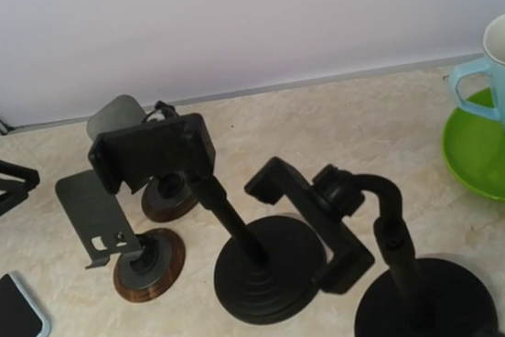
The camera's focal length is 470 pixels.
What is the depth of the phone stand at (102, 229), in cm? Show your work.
Actual size ≈ 15.0 cm
Edges: (58, 196), (173, 283)
Size in pixels = sqrt((173 - 58)^2 + (283 - 196)^2) = 144 px
Depth = focal length * actual size / size in pixels = 470 * 15.0 / 144 = 49.0 cm
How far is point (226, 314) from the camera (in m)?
0.425
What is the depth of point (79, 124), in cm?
82.2
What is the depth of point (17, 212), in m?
0.700
